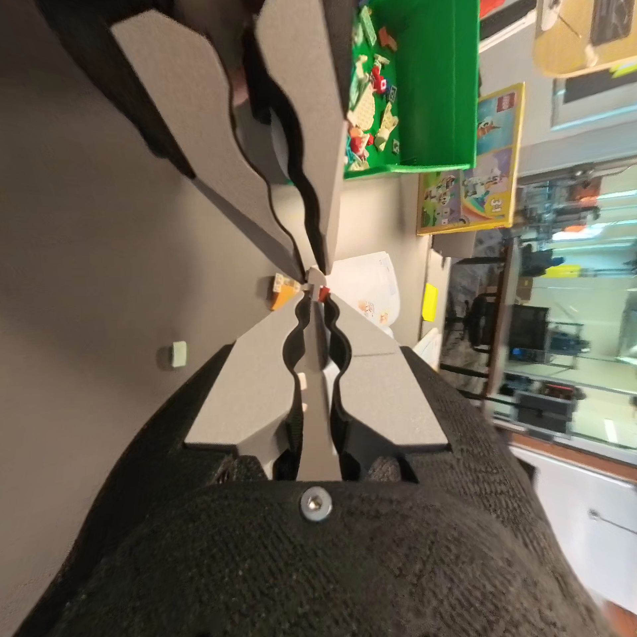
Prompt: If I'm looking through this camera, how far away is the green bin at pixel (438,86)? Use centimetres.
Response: Around 35.7 centimetres

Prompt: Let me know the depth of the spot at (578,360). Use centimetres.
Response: Around 487.1 centimetres

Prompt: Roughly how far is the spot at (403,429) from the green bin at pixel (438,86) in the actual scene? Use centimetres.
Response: Around 46.5 centimetres

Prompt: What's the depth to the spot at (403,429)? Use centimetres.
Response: Around 6.8 centimetres

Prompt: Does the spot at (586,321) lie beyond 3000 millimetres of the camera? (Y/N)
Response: Y

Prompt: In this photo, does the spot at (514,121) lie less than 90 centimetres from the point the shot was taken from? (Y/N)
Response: Y

